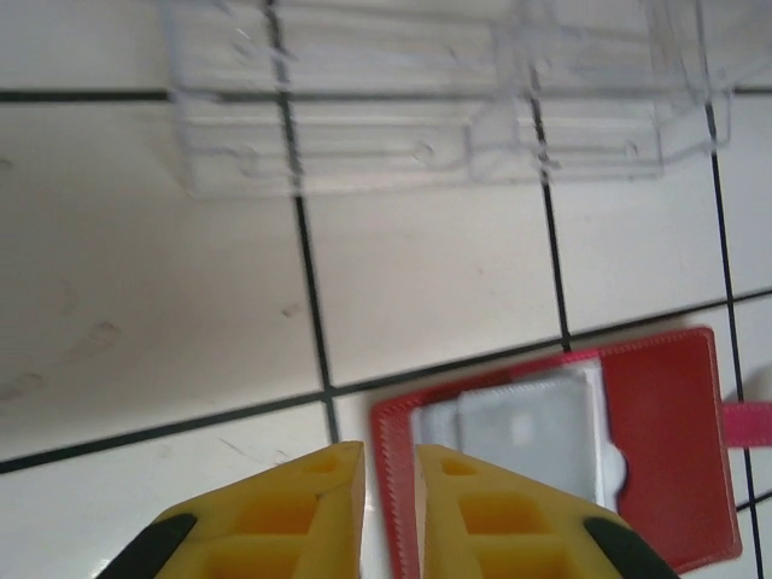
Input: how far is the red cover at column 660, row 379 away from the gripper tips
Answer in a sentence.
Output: Right now, the red cover at column 660, row 379 is 15.7 cm from the gripper tips.
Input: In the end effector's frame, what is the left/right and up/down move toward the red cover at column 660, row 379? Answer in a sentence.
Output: The alignment correction needed for the red cover at column 660, row 379 in the gripper frame is 11.5 cm right and 5.0 cm down.
